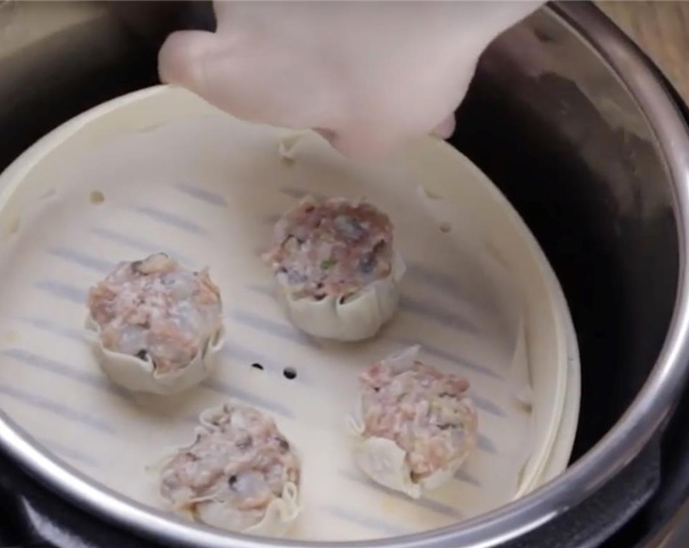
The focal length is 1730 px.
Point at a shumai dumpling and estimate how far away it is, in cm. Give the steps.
Location: (412, 424)
Edge pixels: (405, 350), (419, 496)
Apparent size = √((419 - 405)² + (496 - 350)²) = 147 px
Real size ≈ 4.8 cm
Depth = focal length · real size / apparent size = 1730 · 4.8 / 147 = 56.5 cm
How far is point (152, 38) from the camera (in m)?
0.645
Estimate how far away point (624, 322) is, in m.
0.585
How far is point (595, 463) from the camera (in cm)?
48.6
